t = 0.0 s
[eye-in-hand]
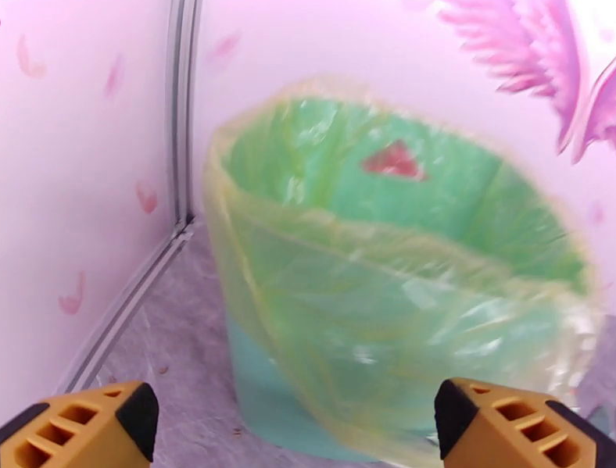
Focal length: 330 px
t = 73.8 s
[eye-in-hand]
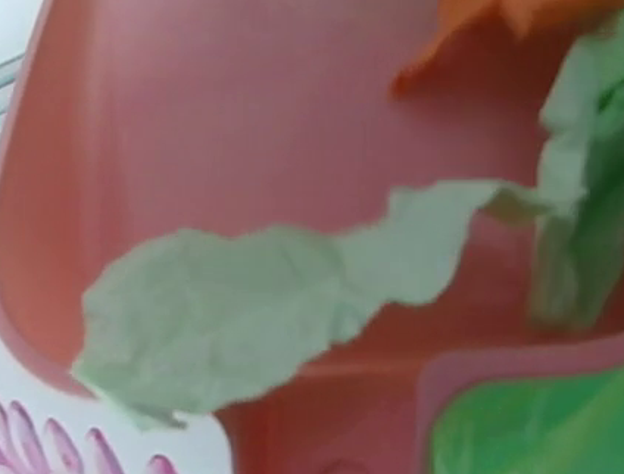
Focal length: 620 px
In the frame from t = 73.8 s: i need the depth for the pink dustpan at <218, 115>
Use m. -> 0.134 meters
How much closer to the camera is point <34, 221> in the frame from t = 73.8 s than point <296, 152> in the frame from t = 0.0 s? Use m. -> 0.158 meters
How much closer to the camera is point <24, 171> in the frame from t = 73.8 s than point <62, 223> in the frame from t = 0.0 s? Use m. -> 0.164 meters
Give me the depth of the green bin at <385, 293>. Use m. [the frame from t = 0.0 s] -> 0.098 meters
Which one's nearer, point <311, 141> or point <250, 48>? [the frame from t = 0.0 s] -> point <311, 141>
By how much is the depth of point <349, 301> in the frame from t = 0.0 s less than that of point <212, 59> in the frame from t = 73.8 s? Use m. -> 0.032 meters
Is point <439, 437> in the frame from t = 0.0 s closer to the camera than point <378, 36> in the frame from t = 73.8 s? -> yes
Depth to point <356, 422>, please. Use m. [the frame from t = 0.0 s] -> 0.148 meters
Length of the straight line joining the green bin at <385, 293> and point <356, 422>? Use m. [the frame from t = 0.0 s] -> 0.093 meters
